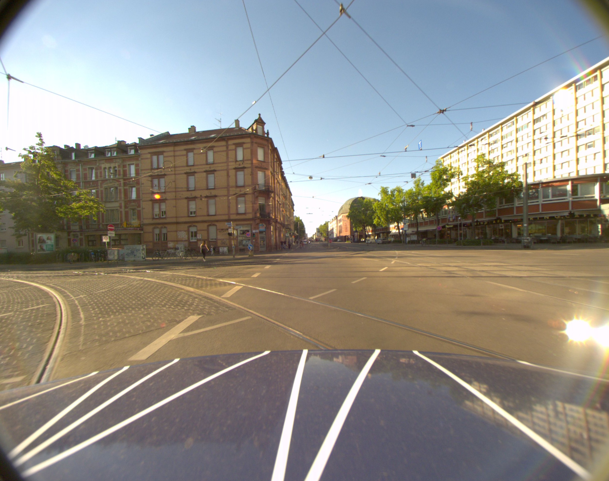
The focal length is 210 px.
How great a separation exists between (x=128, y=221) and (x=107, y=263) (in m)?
16.9

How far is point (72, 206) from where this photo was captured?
2771 cm

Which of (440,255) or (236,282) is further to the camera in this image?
(440,255)

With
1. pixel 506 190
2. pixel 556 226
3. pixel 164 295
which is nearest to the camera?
pixel 164 295

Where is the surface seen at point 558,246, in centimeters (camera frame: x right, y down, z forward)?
(1242, 19, 1051)

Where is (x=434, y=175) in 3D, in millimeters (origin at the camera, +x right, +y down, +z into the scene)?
(23785, -12441, 39449)

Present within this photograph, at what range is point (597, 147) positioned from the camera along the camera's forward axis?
1824 inches

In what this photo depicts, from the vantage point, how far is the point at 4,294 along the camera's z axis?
24.6ft

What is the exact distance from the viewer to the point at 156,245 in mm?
32618

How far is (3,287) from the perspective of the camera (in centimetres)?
899

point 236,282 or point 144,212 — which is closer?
point 236,282

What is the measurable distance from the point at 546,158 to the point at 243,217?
3081 inches

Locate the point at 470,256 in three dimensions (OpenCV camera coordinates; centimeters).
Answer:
(641, 53, 834)

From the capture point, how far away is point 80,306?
5802 mm

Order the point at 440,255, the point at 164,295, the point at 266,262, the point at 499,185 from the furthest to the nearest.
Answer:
the point at 499,185 → the point at 266,262 → the point at 440,255 → the point at 164,295

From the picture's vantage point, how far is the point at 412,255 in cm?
928

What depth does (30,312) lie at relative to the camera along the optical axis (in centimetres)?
527

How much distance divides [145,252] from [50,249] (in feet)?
28.1

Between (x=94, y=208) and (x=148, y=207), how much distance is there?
5.98m

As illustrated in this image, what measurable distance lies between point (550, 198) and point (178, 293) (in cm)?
4045

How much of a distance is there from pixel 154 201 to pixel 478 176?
47.6 meters

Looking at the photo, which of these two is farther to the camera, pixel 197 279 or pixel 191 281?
pixel 197 279

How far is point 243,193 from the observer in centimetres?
2998
